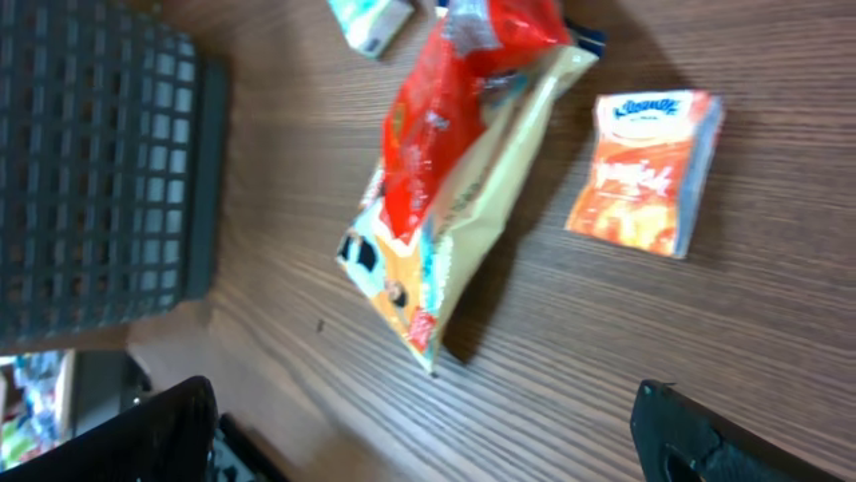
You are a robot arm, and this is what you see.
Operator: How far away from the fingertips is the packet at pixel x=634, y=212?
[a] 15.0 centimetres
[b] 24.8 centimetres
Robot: a
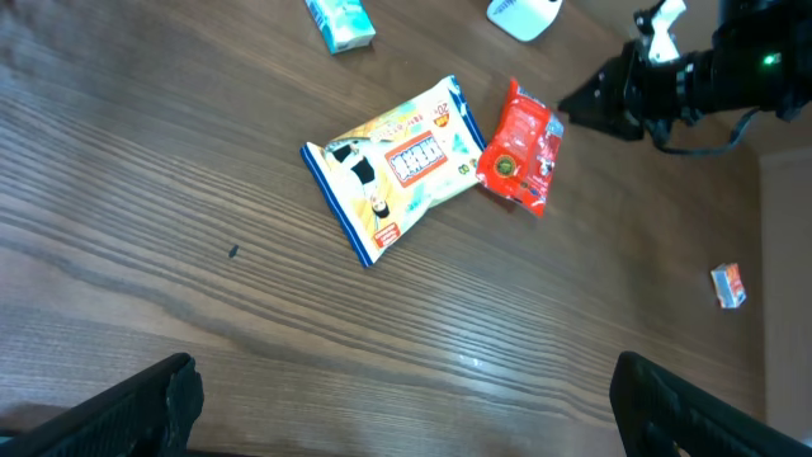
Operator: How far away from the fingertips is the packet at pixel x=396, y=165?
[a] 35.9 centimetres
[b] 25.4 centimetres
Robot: a
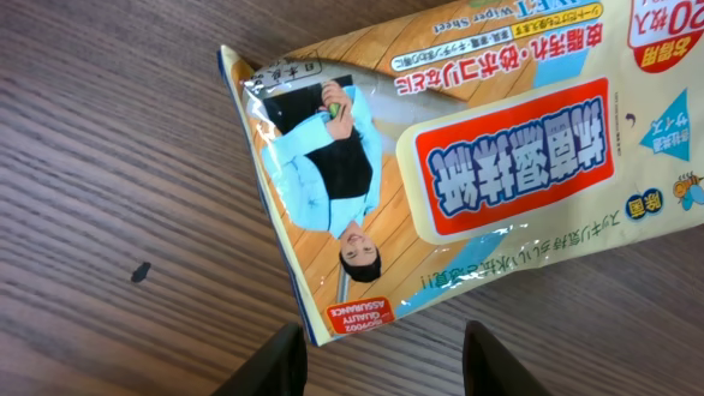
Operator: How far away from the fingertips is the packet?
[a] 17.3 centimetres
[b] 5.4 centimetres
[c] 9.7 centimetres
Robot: c
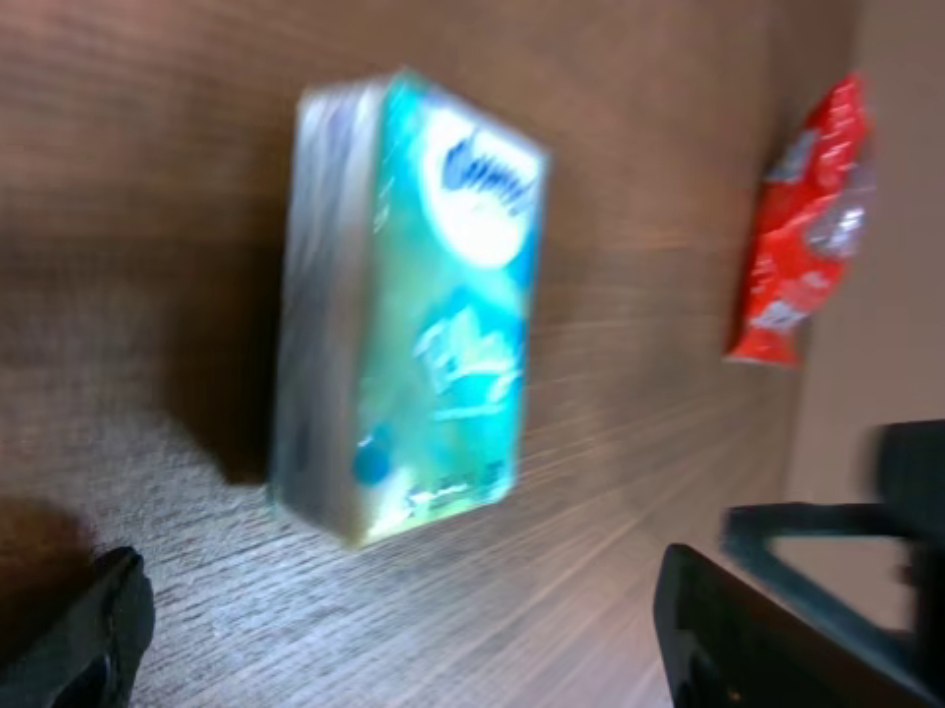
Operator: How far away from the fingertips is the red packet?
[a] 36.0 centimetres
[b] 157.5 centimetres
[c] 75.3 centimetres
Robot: a
